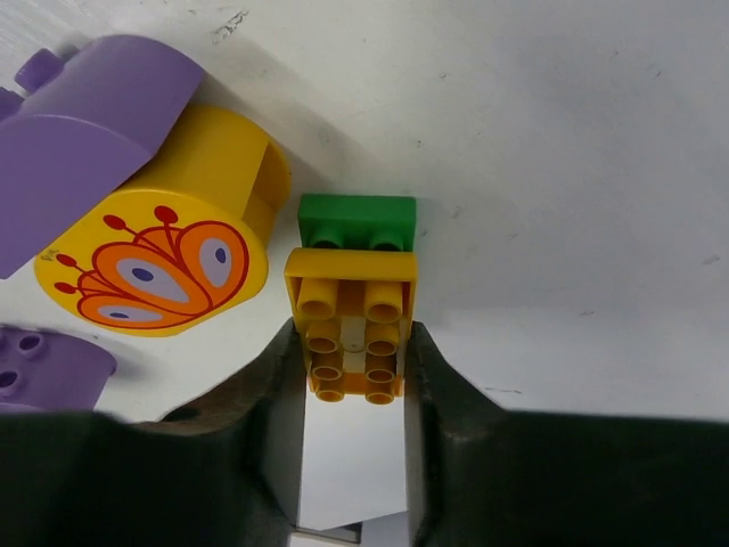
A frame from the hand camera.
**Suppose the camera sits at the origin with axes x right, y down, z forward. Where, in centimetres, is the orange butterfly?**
-4.8, 0.2, 10.4

